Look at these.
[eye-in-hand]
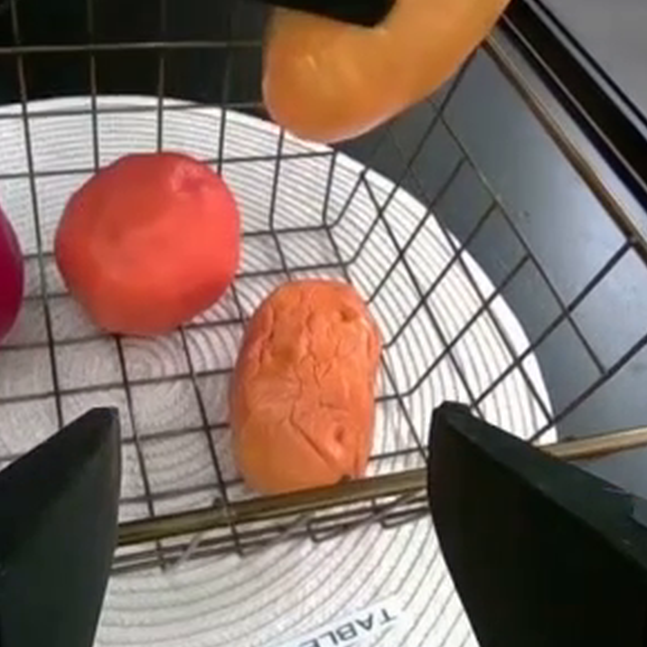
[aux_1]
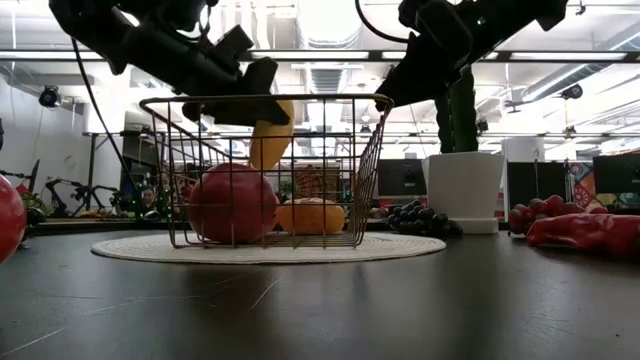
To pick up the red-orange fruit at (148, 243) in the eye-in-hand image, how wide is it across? 73 millimetres
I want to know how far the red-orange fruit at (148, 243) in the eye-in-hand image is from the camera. 267 millimetres
